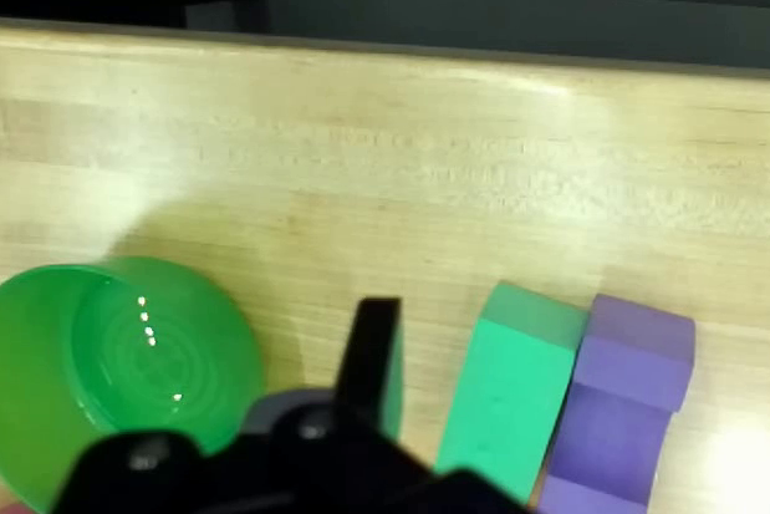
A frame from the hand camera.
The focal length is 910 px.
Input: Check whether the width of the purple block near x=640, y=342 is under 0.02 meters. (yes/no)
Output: no
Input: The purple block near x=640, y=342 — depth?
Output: Estimated at 12.1 inches.
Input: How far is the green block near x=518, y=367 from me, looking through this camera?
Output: Around 12.2 inches.
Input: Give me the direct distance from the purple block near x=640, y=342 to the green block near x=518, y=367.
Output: Around 1.7 inches, point to point.
